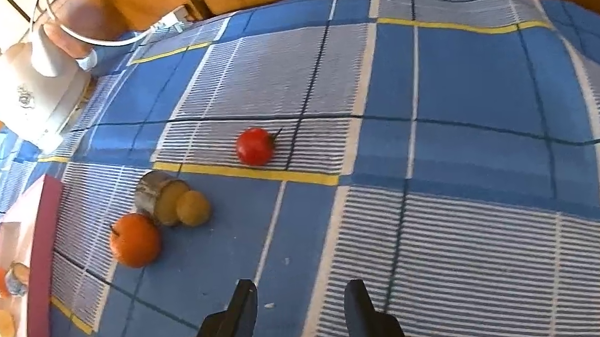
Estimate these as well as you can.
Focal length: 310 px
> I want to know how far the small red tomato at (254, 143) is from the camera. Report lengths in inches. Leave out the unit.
7.7
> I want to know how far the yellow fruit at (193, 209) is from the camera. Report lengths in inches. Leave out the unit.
7.7
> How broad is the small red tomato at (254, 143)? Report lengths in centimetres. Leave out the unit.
2.6
